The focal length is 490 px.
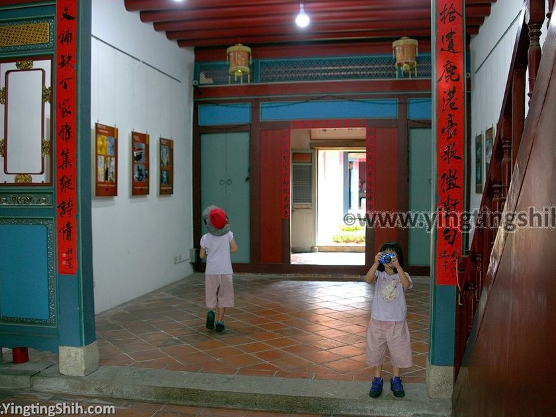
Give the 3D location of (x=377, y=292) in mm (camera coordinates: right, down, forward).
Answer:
(660, 559, 3243)

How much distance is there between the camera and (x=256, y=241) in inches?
330

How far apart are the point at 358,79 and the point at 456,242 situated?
17.6ft

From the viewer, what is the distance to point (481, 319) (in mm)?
2428

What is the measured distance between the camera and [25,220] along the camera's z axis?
3.79 meters

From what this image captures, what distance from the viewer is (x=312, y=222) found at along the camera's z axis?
11.6 meters

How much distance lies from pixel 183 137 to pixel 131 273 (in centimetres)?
274

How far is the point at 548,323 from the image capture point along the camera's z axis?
1479 mm

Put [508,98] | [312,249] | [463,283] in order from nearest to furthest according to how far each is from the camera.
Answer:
[508,98], [463,283], [312,249]

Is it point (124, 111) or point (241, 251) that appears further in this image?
point (241, 251)

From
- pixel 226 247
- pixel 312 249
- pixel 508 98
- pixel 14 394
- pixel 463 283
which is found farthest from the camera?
pixel 312 249

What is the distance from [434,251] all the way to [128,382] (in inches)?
92.3

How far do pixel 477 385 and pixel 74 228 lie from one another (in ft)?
9.41

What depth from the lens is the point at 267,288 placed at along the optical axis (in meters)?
7.15

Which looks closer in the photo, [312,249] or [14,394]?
[14,394]

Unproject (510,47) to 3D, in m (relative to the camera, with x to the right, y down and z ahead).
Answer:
(2.53, -1.74, 5.32)

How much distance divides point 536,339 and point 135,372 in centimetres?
296

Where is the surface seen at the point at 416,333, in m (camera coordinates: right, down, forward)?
(1.36, 1.23, 4.80)

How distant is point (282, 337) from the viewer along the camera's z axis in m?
4.68

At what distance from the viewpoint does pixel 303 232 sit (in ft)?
38.0

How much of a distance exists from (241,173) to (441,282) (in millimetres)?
5603

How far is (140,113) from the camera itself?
6.60 m
